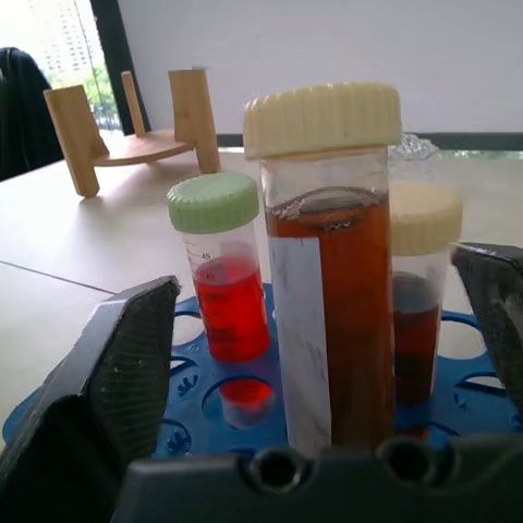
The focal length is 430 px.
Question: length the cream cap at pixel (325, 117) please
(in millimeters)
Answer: Best guess, 32 mm.

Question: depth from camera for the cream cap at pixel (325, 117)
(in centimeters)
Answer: It's about 8 cm away.

